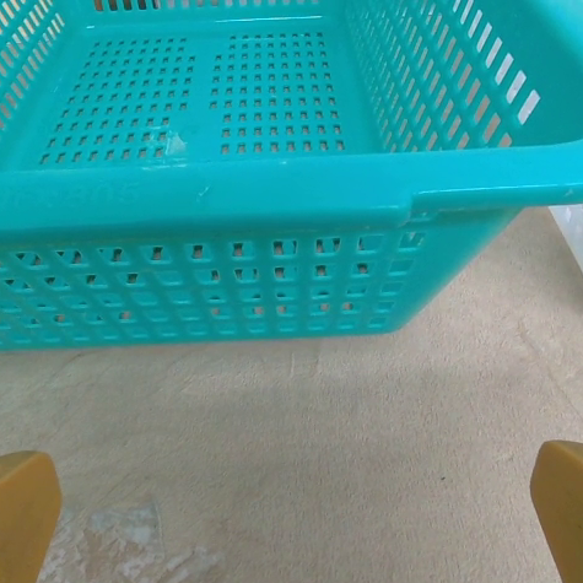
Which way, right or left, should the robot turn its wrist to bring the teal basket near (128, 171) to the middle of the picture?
left

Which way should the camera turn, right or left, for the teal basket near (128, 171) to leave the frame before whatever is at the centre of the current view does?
right

